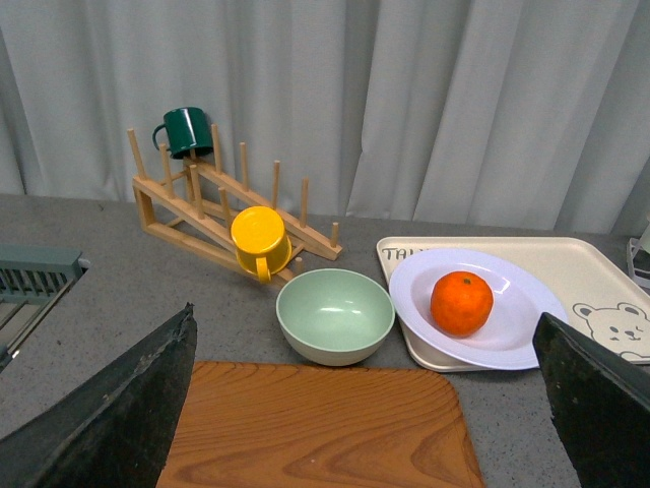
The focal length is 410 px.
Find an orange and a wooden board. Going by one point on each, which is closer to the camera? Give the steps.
Orange: at (462, 303), depth ≈ 46.7 cm
Wooden board: at (316, 428), depth ≈ 38.0 cm
Comparison: 38.0 < 46.7
Answer: wooden board
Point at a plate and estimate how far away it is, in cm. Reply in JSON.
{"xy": [518, 325], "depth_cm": 52.8}
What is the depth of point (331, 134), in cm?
66.4
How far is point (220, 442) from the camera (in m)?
0.363
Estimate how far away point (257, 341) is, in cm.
48.1
